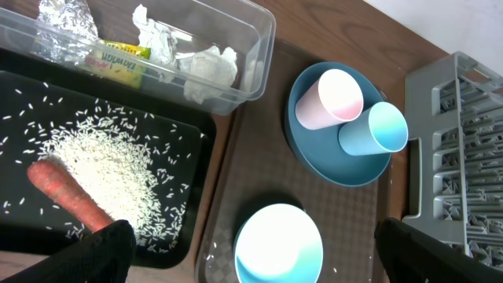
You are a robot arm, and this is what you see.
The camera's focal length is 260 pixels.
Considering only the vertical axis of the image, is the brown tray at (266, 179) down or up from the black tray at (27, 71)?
Down.
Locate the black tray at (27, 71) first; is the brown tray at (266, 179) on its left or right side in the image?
Right.
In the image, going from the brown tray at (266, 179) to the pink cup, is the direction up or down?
Up.
